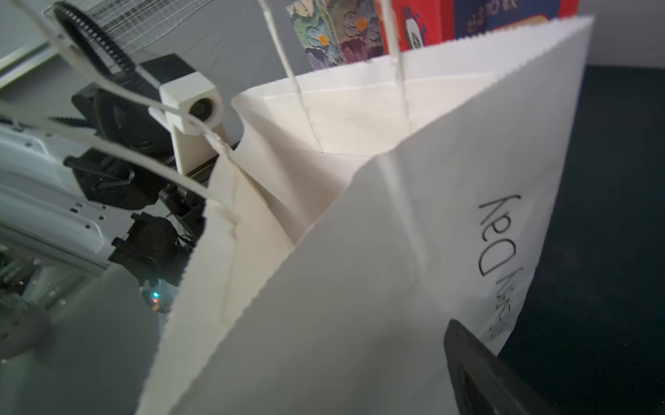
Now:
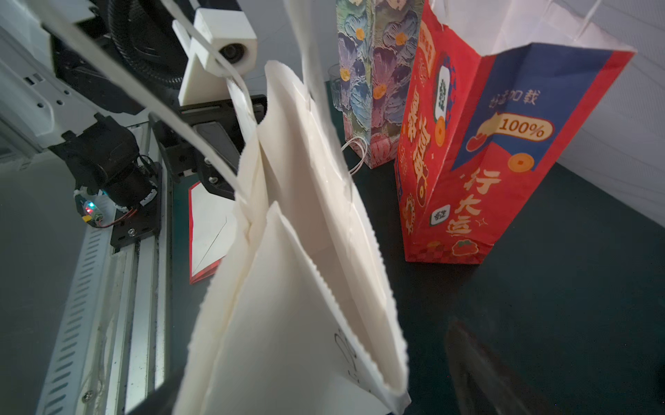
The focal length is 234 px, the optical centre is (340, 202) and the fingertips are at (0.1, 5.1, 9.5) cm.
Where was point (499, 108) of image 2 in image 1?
[480, 29]
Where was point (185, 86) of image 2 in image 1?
[178, 157]
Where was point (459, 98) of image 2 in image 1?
[433, 37]
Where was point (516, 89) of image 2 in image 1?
[490, 1]
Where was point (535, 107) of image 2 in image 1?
[519, 9]
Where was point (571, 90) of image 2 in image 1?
out of view
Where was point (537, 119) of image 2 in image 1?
[527, 19]
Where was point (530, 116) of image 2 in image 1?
[518, 20]
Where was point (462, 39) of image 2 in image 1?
out of view
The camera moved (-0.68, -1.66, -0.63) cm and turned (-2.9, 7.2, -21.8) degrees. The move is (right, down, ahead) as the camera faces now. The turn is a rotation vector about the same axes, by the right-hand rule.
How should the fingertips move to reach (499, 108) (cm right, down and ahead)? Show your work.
Same point in image 1: (480, 29)
Lens distortion: small, but non-square pixels can throw off triangulation
Depth by eye ≈ 19.5 cm
Right of the camera ≈ 13.2 cm
Down from the camera ≈ -7.3 cm
From the fingertips = (right, down, depth) − fingertips = (13.2, -7.3, 19.5) − (0.1, 5.1, 9.5) = (13.1, -12.4, 10.0) cm
Would the fingertips close on that exact spot? no
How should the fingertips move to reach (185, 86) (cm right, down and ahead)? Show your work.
Same point in image 1: (178, 157)
Lens distortion: small, but non-square pixels can throw off triangulation
Depth by eye ≈ 17.7 cm
Right of the camera ≈ -11.8 cm
Down from the camera ≈ -8.2 cm
From the fingertips = (right, down, depth) − fingertips = (-11.8, -8.2, 17.7) − (0.1, 5.1, 9.5) = (-11.9, -13.3, 8.2) cm
Would the fingertips close on that exact spot? no
